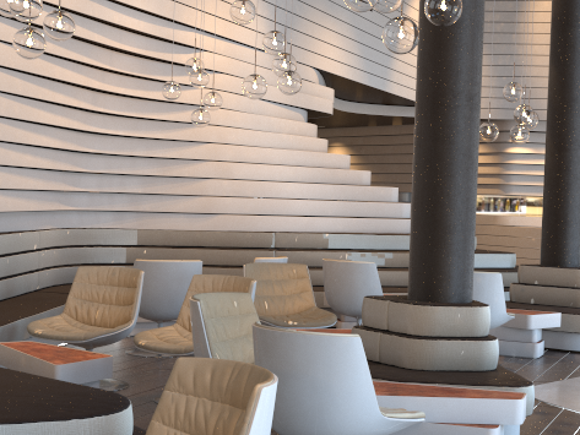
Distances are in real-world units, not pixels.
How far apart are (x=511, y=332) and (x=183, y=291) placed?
111 inches

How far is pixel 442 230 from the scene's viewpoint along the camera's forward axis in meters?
6.09

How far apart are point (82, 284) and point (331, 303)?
103 inches

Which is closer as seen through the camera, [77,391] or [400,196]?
[77,391]

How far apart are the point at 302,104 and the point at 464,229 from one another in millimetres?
6929

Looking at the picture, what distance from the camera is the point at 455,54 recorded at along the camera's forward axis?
6065 millimetres

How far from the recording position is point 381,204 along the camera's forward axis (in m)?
12.2

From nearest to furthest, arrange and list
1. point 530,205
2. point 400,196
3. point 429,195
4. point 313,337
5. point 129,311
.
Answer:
1. point 313,337
2. point 429,195
3. point 129,311
4. point 530,205
5. point 400,196

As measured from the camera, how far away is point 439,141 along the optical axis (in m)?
6.09

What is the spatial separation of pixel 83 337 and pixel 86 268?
791 millimetres

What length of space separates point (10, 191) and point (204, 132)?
276 cm

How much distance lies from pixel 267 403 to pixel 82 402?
37.0 inches

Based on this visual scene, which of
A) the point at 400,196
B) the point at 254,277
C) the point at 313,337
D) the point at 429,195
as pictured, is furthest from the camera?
the point at 400,196

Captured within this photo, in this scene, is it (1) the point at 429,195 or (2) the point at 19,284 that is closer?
(1) the point at 429,195

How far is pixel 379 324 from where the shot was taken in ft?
20.3

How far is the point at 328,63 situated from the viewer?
1374cm

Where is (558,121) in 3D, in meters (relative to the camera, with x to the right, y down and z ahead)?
(2.53, -0.90, 10.17)

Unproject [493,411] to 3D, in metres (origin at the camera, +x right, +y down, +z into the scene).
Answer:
(0.95, 0.91, 5.03)

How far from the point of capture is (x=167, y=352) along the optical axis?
20.8 ft

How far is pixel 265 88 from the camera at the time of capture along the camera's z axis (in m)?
7.21

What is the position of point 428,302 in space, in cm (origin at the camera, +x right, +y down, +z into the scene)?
(79, 48, 611)

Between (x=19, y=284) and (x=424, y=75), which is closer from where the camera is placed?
(x=424, y=75)

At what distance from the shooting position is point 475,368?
590 centimetres
